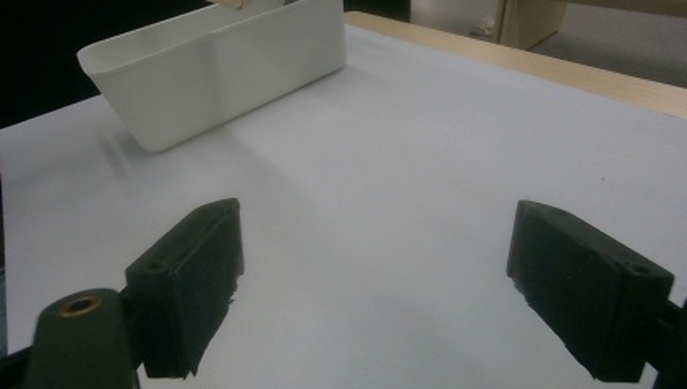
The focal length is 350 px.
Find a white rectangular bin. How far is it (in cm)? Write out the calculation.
Position in the image: (190, 70)
Opposite edges: (111, 102), (342, 27)
Apparent span = sqrt((342 - 111)**2 + (102 - 27)**2) = 243 px
True span ~ 25.4 cm
Depth = focal length * true span / apparent span = 350 * 25.4 / 243 = 36.6 cm
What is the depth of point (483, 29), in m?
2.109
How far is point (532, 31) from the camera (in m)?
1.831
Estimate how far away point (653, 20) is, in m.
1.910
